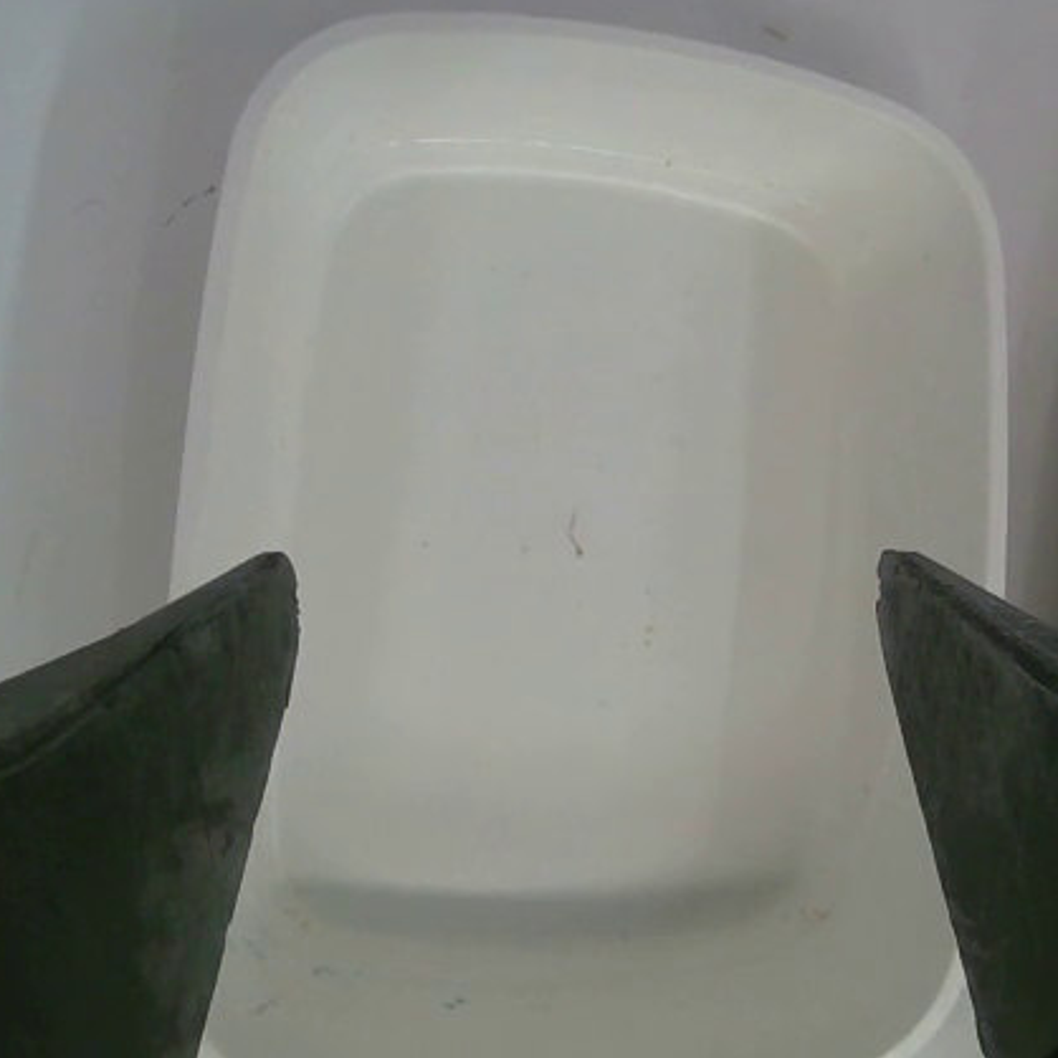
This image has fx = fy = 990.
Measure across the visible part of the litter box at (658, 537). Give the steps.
Real size ~ 27.7 cm
Edge pixels: (178, 537), (1003, 537)
Size in pixels = 1003 - 178 = 825 px
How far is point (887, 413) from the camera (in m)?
0.413
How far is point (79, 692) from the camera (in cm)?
9.3
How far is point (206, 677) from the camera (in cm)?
11.5
